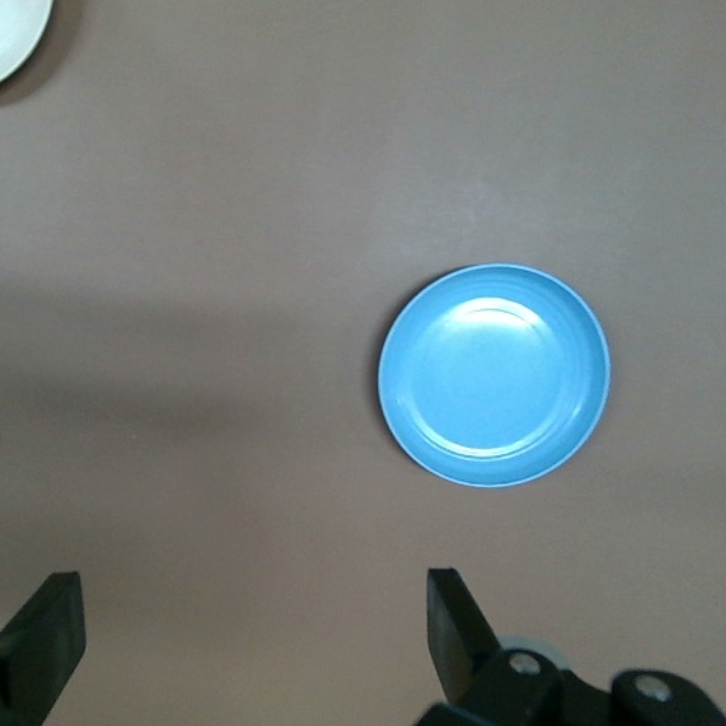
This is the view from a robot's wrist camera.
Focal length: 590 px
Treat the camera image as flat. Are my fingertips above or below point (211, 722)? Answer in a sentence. In the camera image, the fingertips are above point (211, 722).
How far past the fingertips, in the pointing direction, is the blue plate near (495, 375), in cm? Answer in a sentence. Along the gripper's pointing direction, the blue plate near (495, 375) lies ahead of the fingertips by 36.0 centimetres.
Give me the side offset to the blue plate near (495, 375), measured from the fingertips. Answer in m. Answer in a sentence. Compared with the fingertips, the blue plate near (495, 375) sits off to the side by 0.193 metres right.
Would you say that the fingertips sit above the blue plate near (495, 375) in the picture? No.
